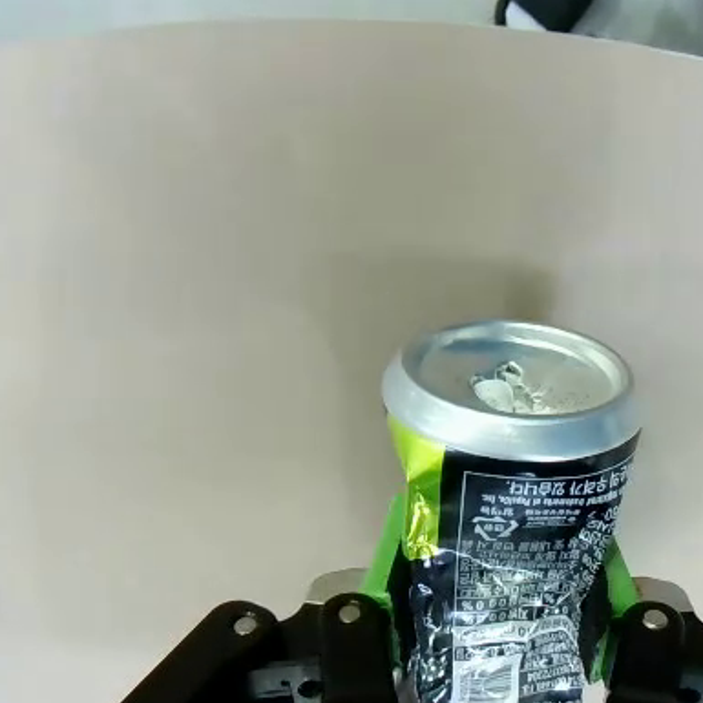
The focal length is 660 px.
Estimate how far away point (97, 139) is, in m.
0.146
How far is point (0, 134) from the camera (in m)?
0.141
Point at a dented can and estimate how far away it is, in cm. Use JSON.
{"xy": [512, 415], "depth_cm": 10.7}
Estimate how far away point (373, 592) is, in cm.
11.3
